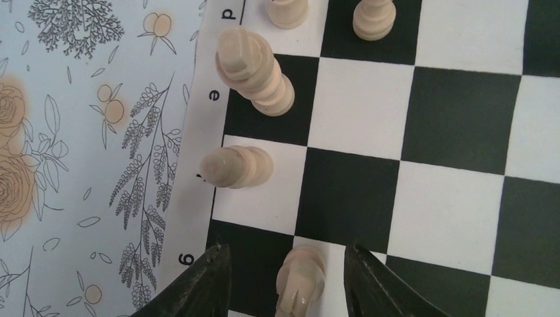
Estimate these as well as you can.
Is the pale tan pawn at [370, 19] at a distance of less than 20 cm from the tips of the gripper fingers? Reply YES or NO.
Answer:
YES.
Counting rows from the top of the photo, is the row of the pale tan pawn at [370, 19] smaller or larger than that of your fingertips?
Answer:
Smaller.
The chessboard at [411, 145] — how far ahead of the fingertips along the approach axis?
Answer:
3.2 cm.
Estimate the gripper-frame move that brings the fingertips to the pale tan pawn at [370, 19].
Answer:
Right 3.1 cm, then up 7.3 cm, then forward 4.6 cm.
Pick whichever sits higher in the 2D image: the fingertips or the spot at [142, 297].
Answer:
The fingertips.
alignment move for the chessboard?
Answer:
Right 4.8 cm, then up 2.9 cm.
